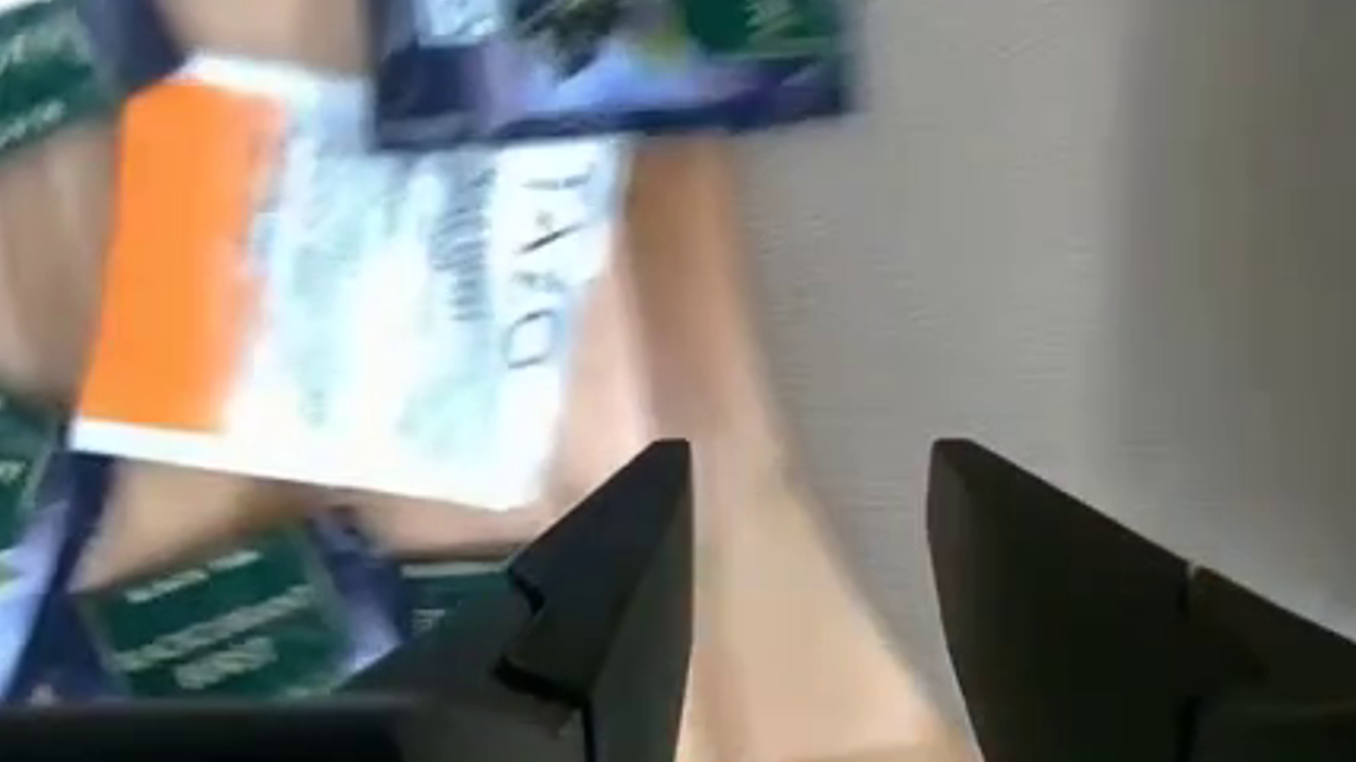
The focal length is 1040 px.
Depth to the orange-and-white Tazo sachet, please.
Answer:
16.9 cm
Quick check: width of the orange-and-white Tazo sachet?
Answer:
7.4 cm
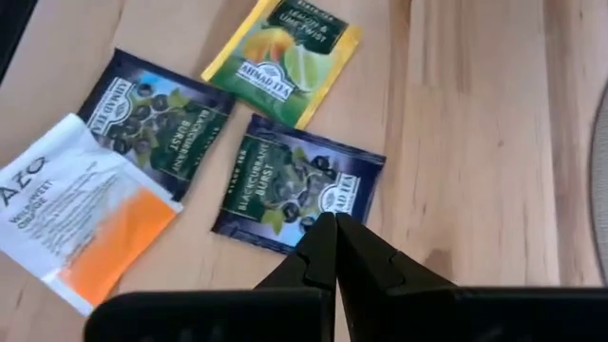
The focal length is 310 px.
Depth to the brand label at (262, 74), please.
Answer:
17.5 cm
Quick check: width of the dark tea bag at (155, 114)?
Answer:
7.1 cm
